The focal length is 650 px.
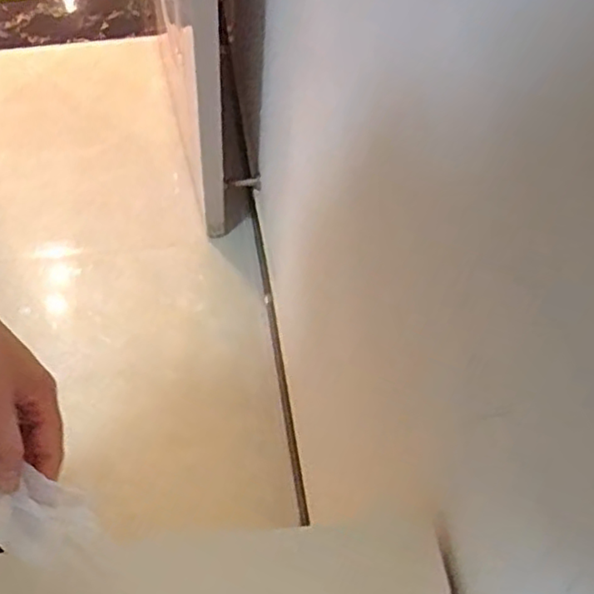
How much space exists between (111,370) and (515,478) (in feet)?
2.611

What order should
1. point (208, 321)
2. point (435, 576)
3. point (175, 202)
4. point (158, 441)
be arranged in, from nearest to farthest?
point (435, 576) → point (158, 441) → point (208, 321) → point (175, 202)

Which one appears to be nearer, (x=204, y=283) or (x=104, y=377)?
(x=104, y=377)

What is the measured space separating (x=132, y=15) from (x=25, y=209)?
77.2 centimetres

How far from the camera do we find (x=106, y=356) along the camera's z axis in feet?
4.473

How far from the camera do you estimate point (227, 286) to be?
150.7 cm

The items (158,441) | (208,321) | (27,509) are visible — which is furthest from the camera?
(208,321)

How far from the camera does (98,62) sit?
1.855m

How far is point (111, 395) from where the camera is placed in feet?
4.321

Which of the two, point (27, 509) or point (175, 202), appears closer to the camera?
point (27, 509)

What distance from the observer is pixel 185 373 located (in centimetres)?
136.0

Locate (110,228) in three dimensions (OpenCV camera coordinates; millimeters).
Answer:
(-468, -172, 1594)

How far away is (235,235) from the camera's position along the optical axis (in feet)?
5.134

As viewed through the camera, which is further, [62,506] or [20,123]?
[20,123]

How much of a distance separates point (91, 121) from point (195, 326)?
72.6 centimetres

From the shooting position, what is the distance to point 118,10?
2046mm

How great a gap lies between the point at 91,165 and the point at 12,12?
745mm

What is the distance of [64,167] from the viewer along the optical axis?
66.98 inches

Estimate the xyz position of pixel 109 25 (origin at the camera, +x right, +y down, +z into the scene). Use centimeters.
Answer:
(-57.3, -82.1, 197.2)

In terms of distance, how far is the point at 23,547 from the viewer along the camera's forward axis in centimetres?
35.9

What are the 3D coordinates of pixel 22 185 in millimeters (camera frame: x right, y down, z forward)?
(-724, -295, 1660)

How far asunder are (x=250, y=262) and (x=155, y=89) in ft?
2.074

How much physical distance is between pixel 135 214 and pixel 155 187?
0.091 meters
